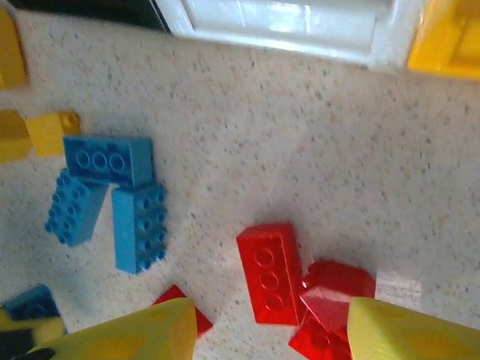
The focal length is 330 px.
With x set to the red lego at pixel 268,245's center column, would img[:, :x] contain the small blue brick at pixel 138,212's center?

yes

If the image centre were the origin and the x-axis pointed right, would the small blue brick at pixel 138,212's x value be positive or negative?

negative

